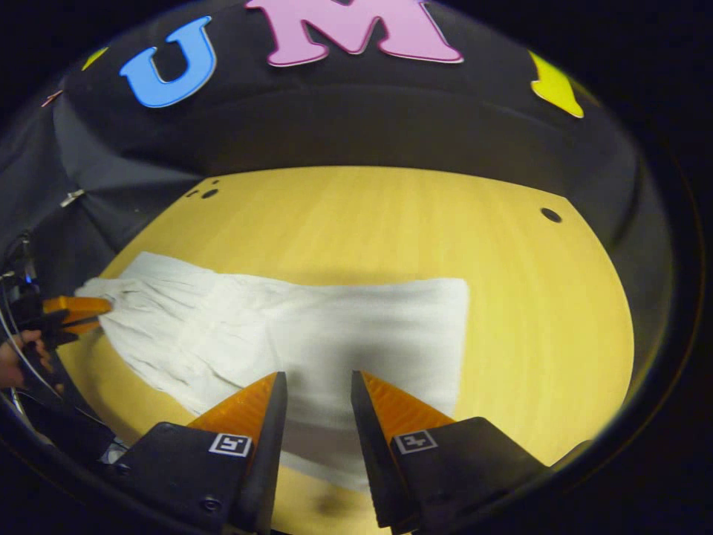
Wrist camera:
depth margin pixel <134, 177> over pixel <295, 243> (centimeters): 13
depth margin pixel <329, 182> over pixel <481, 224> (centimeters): 14
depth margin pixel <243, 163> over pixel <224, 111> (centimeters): 17
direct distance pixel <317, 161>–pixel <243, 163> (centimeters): 21
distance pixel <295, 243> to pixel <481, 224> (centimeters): 29
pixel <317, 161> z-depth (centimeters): 51
